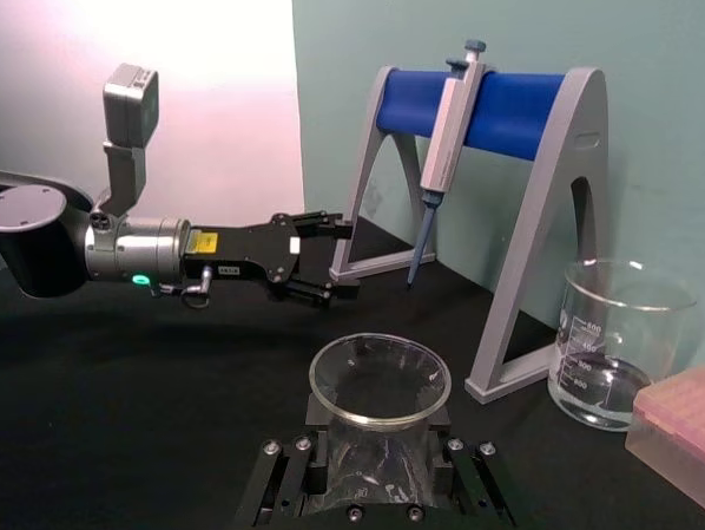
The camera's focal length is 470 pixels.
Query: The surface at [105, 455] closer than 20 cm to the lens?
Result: No.
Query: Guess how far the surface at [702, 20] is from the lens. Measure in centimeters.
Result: Depth: 34.0 cm.
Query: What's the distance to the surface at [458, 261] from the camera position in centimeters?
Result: Around 66.2 cm.
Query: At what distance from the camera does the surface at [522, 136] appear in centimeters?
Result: 38.3 cm from the camera.
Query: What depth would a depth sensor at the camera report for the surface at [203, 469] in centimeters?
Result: Depth: 34.1 cm.
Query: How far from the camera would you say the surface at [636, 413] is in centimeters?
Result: The depth is 34.4 cm.
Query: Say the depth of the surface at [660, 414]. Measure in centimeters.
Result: I'd estimate 32.7 cm.
